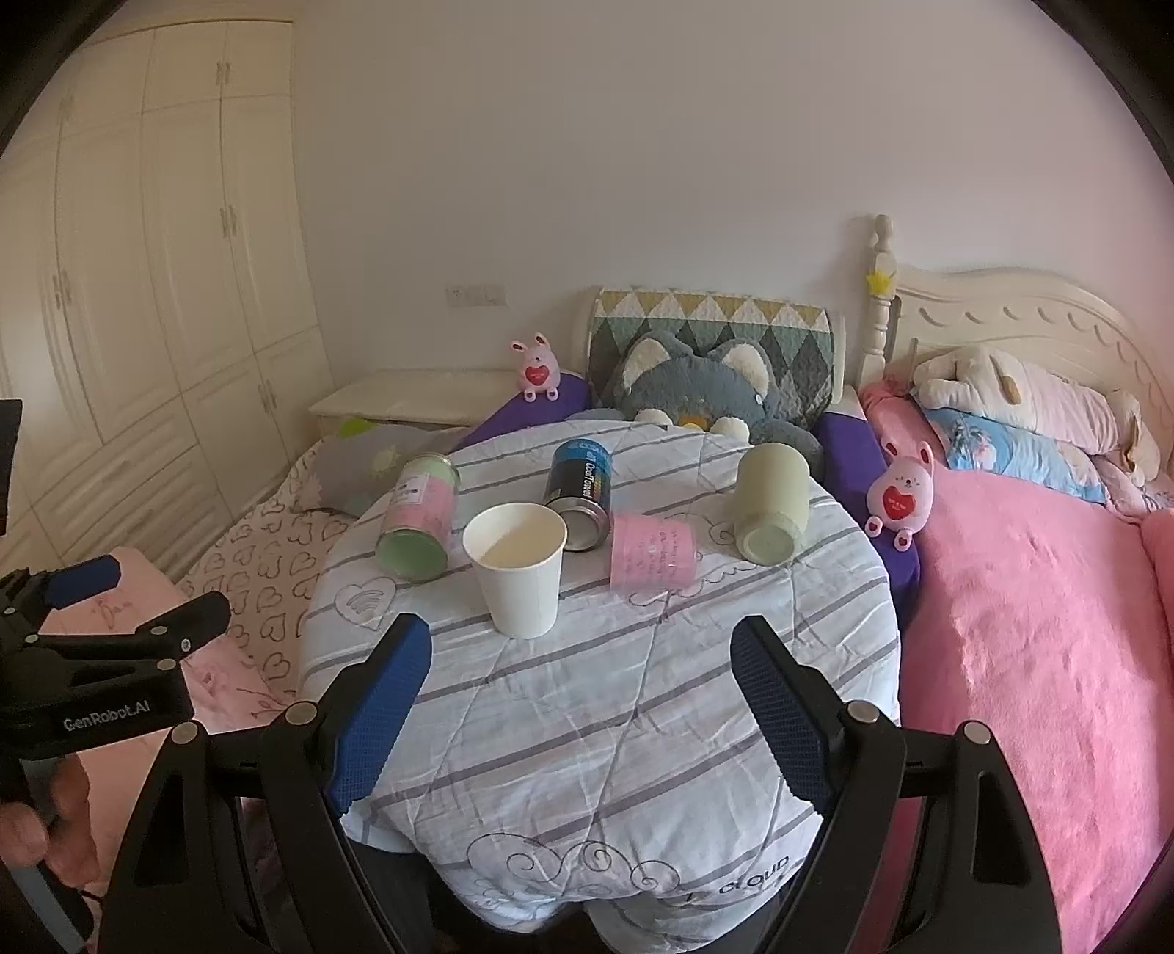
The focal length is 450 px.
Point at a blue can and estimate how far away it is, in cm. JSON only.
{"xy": [577, 494], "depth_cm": 39.3}
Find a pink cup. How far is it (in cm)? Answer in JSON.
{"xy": [654, 555], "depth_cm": 34.0}
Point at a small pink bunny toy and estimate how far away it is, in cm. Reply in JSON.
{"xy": [902, 492], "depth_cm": 55.9}
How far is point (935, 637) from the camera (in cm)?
48.4
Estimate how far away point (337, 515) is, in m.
1.23
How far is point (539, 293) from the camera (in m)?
1.38
